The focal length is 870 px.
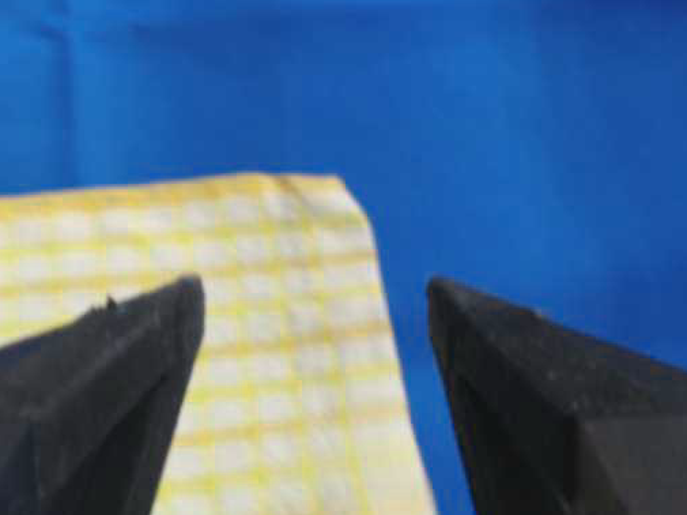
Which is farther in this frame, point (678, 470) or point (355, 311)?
point (355, 311)

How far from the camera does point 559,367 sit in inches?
4.33

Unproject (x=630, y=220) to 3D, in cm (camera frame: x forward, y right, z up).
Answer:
(29.4, 9.6, 1.3)

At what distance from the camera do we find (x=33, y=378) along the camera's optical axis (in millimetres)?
103

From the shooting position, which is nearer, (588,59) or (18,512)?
(18,512)

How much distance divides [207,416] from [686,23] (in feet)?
0.757

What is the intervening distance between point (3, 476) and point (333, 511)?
15.9 centimetres

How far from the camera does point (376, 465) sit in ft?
0.807

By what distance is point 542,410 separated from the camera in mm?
104

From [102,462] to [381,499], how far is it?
12.6 cm

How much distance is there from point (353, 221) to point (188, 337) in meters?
0.137

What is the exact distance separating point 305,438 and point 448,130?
0.395 feet

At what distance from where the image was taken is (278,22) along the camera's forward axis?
1.032 ft

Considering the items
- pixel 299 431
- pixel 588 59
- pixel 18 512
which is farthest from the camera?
pixel 588 59

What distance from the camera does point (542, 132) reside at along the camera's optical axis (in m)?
0.306

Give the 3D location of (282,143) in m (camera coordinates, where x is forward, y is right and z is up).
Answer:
(0.292, -0.021, 0.038)

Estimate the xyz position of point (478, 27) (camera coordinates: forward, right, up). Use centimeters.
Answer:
(32.2, 5.0, 8.5)

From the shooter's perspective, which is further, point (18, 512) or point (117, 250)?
point (117, 250)

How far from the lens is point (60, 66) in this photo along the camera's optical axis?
29.6cm

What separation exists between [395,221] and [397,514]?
9.4cm

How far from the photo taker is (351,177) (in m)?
0.290

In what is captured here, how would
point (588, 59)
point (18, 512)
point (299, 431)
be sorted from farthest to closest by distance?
point (588, 59), point (299, 431), point (18, 512)

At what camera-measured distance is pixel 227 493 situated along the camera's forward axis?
23.6 cm
